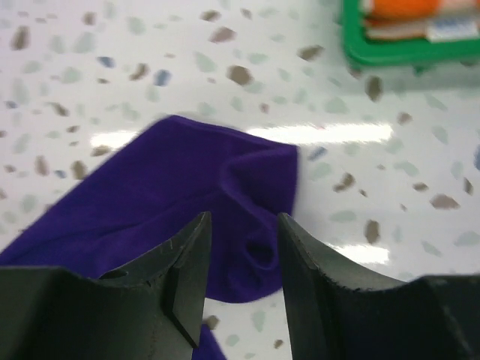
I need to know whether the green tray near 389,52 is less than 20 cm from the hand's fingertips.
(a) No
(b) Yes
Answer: b
